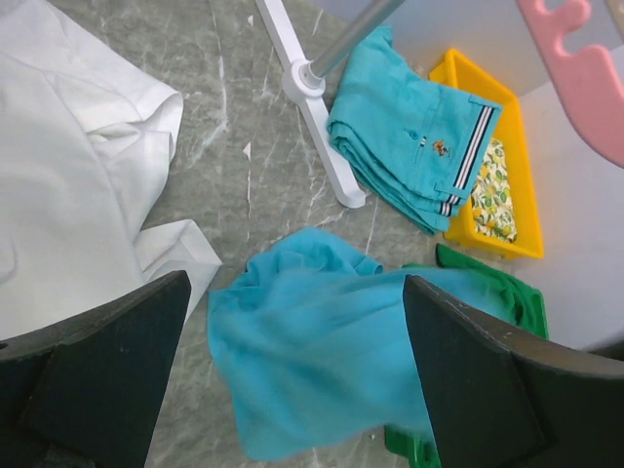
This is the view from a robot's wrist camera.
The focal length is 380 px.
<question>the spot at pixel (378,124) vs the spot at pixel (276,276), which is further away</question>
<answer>The spot at pixel (378,124)</answer>
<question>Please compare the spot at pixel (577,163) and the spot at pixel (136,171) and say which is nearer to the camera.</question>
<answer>The spot at pixel (136,171)</answer>
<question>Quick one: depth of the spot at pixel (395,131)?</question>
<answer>0.588m</answer>
